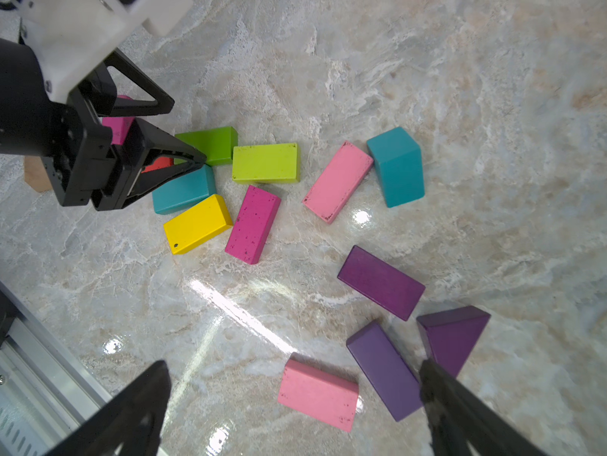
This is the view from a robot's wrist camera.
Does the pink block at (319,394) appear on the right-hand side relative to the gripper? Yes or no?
Yes.
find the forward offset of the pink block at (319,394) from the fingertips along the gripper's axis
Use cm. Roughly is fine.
Roughly 6 cm ahead of the tips.
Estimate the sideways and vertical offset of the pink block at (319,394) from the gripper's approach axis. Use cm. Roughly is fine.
You'd move 2 cm to the right and 11 cm down.
